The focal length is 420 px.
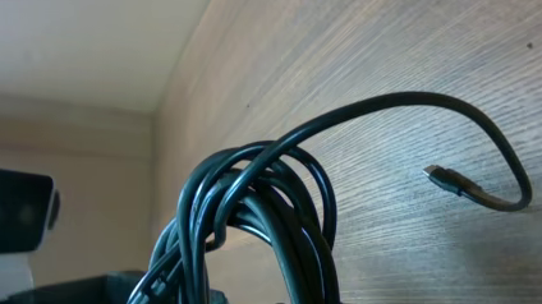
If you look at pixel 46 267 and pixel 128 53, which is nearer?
pixel 128 53

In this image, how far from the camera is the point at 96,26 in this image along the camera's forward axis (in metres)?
0.724

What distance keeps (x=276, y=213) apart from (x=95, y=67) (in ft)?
2.732

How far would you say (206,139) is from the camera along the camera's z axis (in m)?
0.624

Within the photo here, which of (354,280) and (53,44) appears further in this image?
(53,44)

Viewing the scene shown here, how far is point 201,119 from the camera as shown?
2.144 ft

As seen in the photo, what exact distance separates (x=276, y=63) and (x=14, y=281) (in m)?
0.288

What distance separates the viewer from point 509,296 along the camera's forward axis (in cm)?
17.5

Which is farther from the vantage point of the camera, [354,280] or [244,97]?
[244,97]

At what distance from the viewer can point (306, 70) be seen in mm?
366

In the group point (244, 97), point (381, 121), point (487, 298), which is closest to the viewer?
point (487, 298)

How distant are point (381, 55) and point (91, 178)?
2.730 feet

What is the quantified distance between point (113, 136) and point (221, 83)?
0.511 meters

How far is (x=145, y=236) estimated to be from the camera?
0.953m

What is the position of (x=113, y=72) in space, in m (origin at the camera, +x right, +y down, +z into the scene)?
(-0.303, -0.154, 0.853)

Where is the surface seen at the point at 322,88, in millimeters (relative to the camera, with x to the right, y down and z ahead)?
(43, -51, 339)

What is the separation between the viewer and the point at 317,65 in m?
0.351

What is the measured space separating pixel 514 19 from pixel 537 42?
1.8cm

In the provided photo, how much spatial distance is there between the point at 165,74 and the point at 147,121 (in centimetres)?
19.4

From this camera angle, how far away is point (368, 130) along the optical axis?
0.917 ft

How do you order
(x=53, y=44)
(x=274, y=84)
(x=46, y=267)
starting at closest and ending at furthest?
(x=274, y=84) → (x=53, y=44) → (x=46, y=267)

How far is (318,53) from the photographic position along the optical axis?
1.149ft

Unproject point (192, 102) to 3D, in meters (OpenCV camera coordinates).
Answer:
(-0.127, -0.080, 0.707)
